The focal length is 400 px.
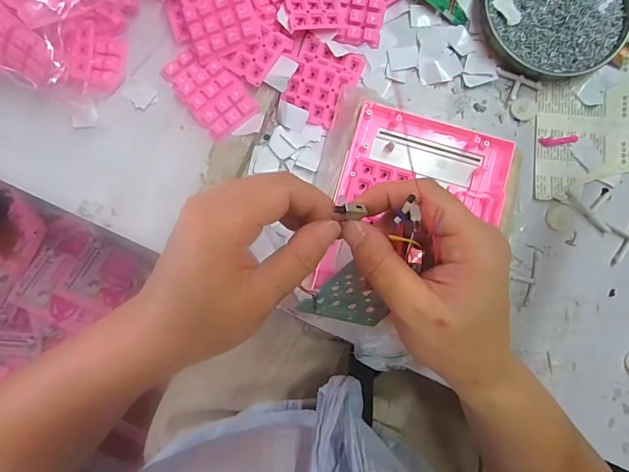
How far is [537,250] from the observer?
0.362 m

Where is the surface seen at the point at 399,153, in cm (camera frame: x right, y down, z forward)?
(7.4, -7.2, 34.0)

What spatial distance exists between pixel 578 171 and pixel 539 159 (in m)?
0.038

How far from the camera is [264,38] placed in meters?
0.336

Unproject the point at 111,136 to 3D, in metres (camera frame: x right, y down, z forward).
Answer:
(-0.183, -0.091, 0.363)

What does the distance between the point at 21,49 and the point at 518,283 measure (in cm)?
45.5

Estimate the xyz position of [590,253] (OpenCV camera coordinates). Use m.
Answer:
(0.255, 0.015, 0.360)

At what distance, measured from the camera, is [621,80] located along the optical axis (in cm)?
36.1

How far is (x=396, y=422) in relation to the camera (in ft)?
1.336

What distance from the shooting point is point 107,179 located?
362 millimetres

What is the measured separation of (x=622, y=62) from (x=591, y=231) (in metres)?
0.166

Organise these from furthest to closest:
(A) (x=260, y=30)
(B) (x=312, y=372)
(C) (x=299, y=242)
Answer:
(B) (x=312, y=372), (A) (x=260, y=30), (C) (x=299, y=242)

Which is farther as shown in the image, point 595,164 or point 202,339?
point 595,164

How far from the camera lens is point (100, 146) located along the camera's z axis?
36.3 cm

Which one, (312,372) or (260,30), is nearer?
(260,30)

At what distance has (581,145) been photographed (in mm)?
360

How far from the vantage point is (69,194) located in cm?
36.1

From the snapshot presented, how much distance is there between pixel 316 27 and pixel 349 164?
0.132 metres

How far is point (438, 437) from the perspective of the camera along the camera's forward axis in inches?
16.31

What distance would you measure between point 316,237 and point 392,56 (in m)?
0.240

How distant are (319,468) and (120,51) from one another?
1.211ft

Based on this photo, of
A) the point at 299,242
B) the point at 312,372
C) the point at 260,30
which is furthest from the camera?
the point at 312,372

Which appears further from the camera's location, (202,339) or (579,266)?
(579,266)
